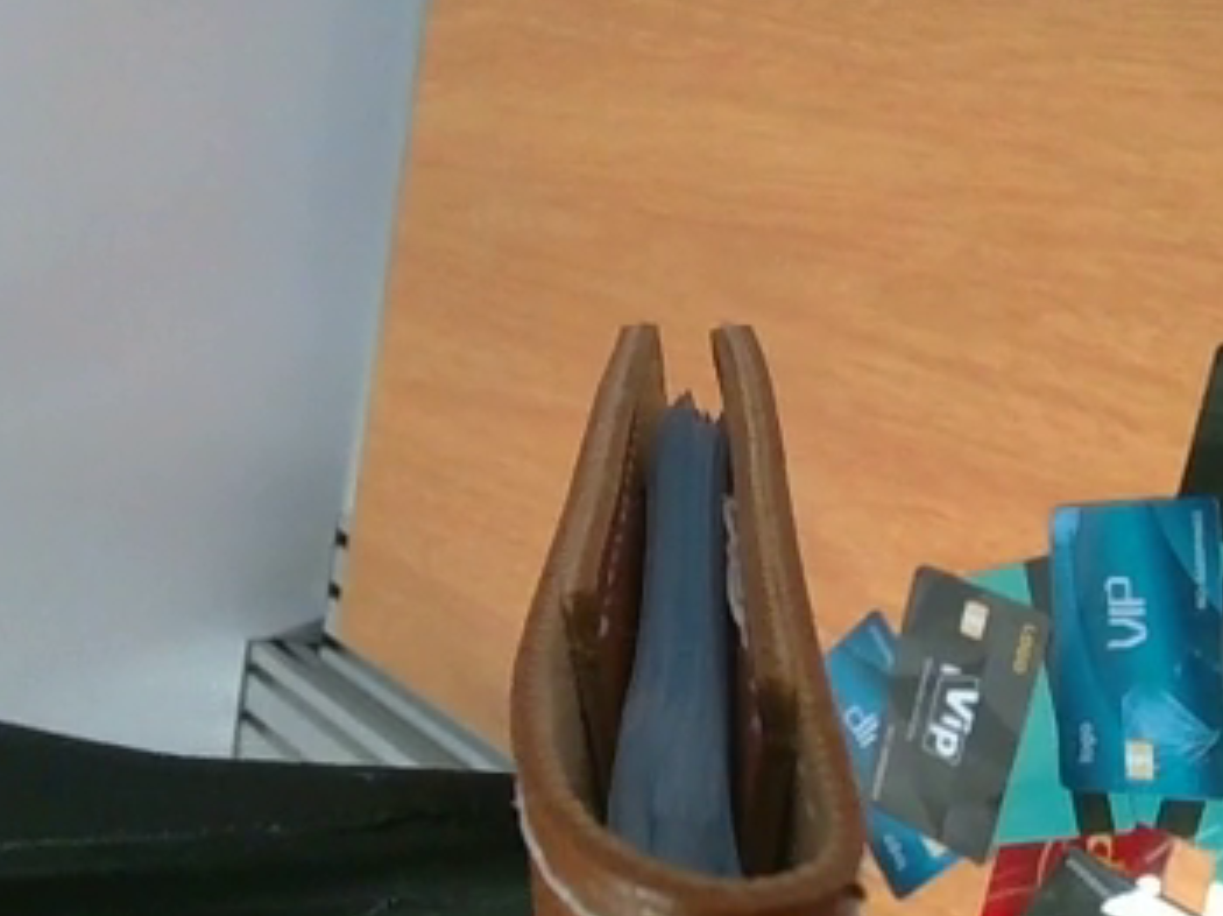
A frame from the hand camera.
> Give me the longest visible dimension of the black card @ column 966, row 662. (in cm) Format: JSON
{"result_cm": 8.3}
